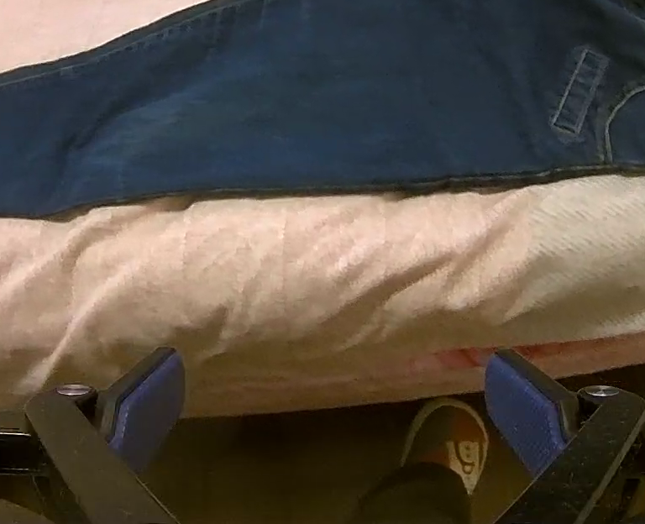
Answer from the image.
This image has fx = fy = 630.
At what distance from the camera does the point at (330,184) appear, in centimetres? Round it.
41cm

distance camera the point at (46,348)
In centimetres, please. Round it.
44cm

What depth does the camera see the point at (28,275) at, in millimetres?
425mm

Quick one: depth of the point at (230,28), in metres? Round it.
0.48m

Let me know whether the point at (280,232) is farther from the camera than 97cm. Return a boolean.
false

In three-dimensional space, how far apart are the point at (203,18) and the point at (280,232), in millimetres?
216mm

